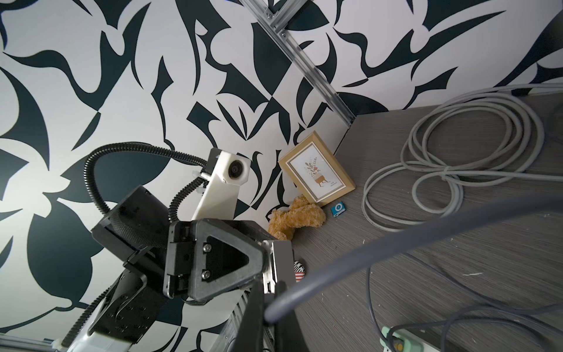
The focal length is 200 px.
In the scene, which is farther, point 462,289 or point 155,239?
point 462,289

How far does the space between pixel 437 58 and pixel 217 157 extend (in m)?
0.521

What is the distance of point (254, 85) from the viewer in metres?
0.616

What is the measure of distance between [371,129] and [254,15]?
1.565 ft

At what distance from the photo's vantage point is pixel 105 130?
47.6 centimetres

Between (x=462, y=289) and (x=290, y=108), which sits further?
(x=290, y=108)

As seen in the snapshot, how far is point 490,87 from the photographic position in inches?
16.24

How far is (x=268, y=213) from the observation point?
0.715m

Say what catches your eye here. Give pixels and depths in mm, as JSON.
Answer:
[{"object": "tan teddy", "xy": [300, 217], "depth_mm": 593}]

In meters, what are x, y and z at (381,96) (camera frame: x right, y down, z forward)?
(0.339, -0.233, 0.602)

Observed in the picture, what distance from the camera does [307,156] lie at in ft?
1.890

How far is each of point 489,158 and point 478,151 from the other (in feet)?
0.133

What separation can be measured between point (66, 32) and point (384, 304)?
84.0 centimetres

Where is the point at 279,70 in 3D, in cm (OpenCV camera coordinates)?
(2.6, -32.5, 64.1)

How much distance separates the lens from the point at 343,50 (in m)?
0.544

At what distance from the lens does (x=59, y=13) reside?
1.353 ft

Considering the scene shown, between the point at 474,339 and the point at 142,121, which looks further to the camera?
the point at 142,121

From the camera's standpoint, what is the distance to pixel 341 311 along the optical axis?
0.436m
